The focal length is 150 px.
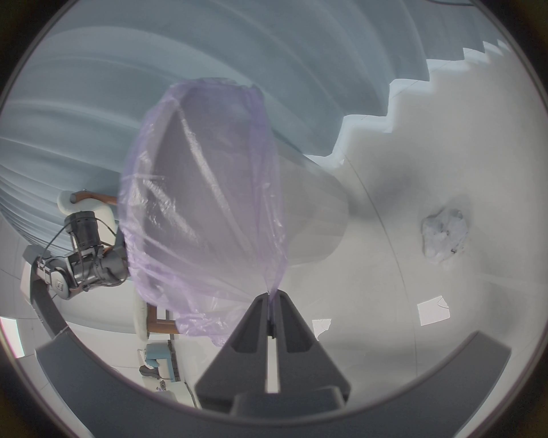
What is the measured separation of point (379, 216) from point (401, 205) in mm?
59

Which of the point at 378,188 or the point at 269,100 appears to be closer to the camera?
the point at 269,100

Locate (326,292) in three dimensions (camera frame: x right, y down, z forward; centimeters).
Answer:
(14.5, 19.8, 36.4)

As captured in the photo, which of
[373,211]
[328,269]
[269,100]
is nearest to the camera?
[269,100]

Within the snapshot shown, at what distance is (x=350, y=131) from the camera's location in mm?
389

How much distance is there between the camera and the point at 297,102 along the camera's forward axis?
0.276 meters

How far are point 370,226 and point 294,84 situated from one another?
37.0 cm

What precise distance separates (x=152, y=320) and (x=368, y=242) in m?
0.592

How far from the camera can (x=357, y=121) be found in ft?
1.221

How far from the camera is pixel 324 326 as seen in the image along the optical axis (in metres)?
0.339

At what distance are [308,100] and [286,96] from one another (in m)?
0.065

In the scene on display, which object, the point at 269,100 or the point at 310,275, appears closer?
the point at 269,100

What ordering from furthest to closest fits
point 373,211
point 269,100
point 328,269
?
point 328,269, point 373,211, point 269,100

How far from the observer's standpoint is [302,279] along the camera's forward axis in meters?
0.433

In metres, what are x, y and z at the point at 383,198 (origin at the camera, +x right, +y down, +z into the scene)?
(0.264, -0.051, 0.301)

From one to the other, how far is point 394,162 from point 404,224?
156 mm

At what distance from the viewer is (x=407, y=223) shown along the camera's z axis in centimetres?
24.9

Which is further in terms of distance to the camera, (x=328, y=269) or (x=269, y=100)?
(x=328, y=269)

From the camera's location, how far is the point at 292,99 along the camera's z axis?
266 millimetres

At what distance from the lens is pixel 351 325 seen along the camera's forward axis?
28.6 cm

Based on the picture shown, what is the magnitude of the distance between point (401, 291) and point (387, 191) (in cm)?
22.8

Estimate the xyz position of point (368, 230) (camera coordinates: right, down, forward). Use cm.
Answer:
(23.0, 2.7, 31.5)

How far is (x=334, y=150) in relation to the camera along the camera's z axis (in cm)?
43.0
